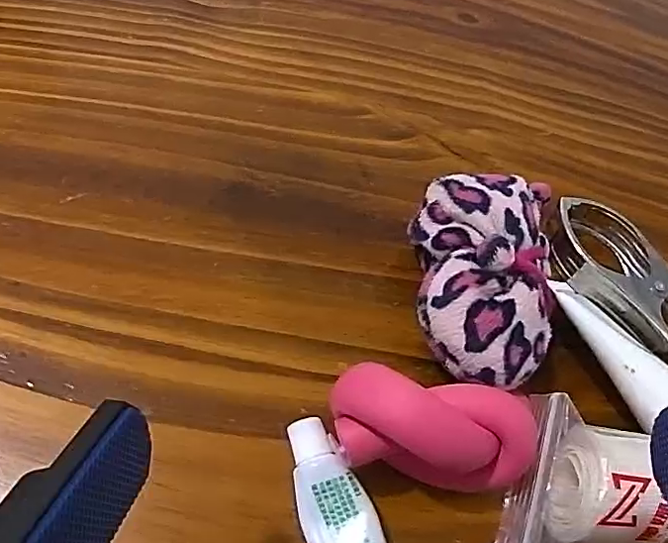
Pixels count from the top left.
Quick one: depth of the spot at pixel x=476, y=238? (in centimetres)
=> ~20.4cm.
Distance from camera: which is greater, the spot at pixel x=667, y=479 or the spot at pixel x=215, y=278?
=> The spot at pixel x=215, y=278.
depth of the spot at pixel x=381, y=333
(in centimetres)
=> ~21.8cm.
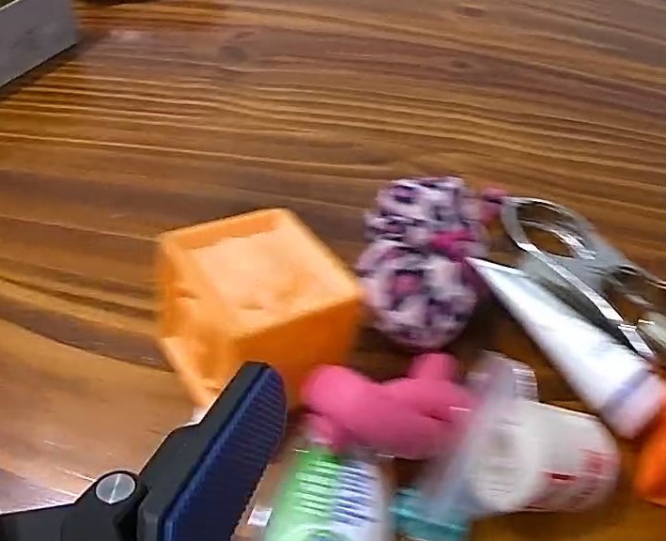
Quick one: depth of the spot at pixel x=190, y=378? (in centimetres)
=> ~21.0cm.
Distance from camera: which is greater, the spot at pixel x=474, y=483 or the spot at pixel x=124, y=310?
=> The spot at pixel x=124, y=310.
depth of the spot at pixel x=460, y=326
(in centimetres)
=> ~22.6cm.
